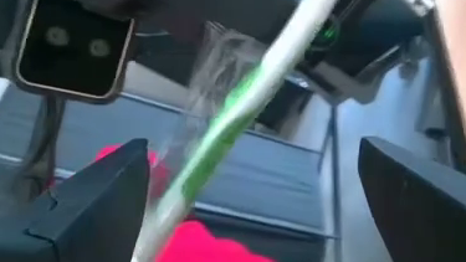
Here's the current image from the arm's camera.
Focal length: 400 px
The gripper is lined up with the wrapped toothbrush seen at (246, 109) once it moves 0.2 inches to the left and 0.7 inches up.
